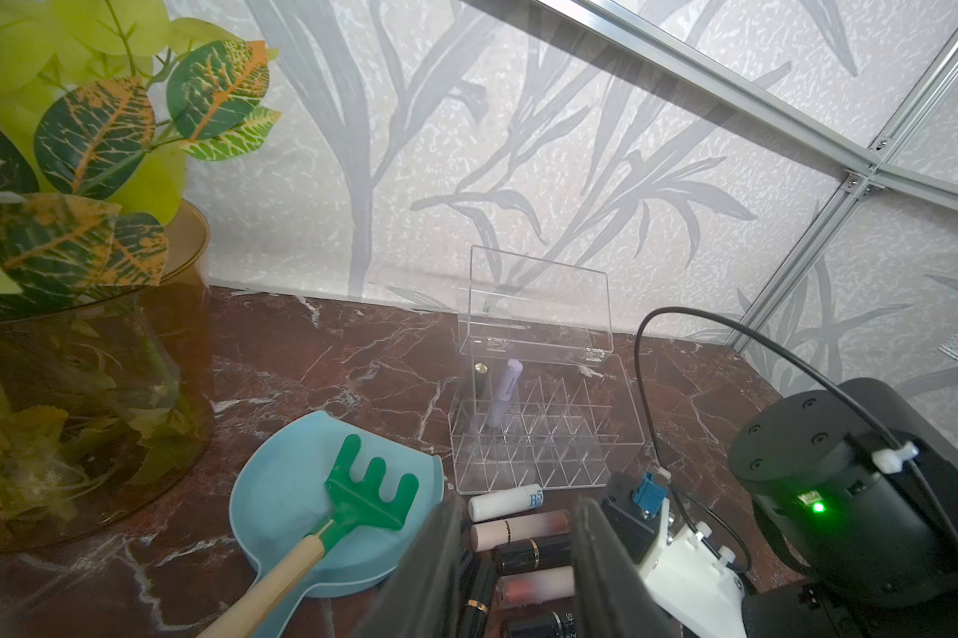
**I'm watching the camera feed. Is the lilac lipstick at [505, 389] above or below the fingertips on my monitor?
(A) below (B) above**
(B)

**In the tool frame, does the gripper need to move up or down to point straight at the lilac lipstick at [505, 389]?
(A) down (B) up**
(A)

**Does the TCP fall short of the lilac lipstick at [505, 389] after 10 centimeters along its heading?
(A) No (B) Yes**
(B)

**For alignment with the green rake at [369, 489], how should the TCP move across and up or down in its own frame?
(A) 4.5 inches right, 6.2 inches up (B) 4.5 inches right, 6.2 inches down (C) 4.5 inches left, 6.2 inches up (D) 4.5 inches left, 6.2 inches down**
(D)

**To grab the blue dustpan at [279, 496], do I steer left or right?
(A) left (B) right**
(A)

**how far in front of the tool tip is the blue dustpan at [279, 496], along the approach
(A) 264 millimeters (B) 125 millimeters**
(B)

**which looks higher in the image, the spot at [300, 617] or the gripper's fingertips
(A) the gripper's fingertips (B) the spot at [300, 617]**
(A)

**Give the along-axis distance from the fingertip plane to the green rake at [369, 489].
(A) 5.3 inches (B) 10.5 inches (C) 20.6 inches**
(A)

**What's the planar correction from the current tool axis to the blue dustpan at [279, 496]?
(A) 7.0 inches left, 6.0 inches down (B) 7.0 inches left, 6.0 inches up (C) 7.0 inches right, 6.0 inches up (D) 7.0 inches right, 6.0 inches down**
(A)

